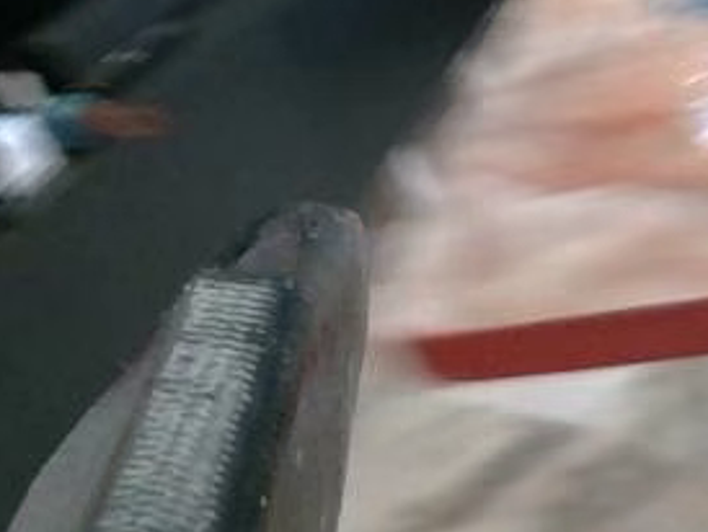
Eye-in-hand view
How do the point at (x=37, y=497) and the point at (x=355, y=285) compare, which is closer to the camera? -> The point at (x=37, y=497)
Which is farther out, the point at (x=40, y=158) or the point at (x=288, y=331)? -> The point at (x=40, y=158)
Find the real distance, not the image one, between the point at (x=40, y=158) and the point at (x=634, y=293). I need it in inches. Write numbers in words. -> Thirty inches
Say which is more distant from the camera: the point at (x=208, y=280) or the point at (x=634, y=293). -> The point at (x=634, y=293)
